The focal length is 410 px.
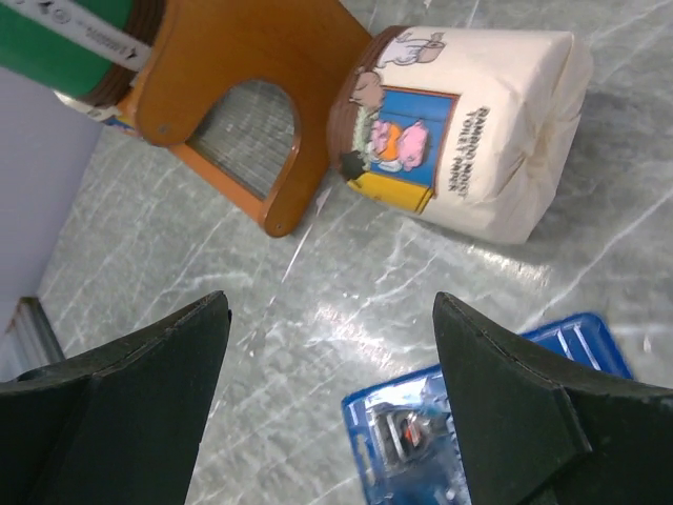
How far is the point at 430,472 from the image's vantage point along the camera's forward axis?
0.907 feet

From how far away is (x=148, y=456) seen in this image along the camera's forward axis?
89mm

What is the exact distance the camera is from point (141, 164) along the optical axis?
585mm

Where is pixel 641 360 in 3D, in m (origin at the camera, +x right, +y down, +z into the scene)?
(0.166, 0.061, 0.227)

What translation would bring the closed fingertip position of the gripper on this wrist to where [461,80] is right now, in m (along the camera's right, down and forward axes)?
(0.062, -0.101, 0.051)

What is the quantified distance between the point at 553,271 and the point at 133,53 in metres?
0.31

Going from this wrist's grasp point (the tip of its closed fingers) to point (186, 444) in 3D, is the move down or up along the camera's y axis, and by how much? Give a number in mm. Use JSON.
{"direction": "down", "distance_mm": 33}

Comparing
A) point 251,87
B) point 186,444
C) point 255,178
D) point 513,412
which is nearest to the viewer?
point 513,412

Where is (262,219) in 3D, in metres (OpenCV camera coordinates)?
(-0.072, -0.027, 0.363)

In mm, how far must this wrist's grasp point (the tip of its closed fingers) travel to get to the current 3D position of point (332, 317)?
207

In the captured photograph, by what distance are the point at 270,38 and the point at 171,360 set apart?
24.8 centimetres

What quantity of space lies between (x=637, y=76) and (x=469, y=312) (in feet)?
0.76

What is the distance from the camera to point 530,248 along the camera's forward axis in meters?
0.27

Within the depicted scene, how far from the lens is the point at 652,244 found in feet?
0.76

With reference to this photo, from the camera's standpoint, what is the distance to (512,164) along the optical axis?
0.643ft

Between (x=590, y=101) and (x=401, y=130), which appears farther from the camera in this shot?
(x=590, y=101)

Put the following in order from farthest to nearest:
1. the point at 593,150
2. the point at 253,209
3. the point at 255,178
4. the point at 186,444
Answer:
1. the point at 255,178
2. the point at 253,209
3. the point at 593,150
4. the point at 186,444

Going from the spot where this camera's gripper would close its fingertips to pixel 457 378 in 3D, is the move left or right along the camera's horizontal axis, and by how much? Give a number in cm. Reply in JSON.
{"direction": "right", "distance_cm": 3.7}

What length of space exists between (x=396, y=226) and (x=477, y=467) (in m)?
0.24

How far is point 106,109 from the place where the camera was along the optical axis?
30.6cm

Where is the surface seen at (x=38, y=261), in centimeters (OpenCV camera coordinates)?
(-55.6, 2.0, 74.3)

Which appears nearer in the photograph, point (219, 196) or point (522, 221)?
point (522, 221)

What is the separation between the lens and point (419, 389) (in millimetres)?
292

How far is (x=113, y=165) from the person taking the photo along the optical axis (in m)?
0.64

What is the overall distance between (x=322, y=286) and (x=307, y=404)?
101 millimetres

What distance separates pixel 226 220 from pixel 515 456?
41.8 cm

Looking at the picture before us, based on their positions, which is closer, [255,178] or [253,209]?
[253,209]
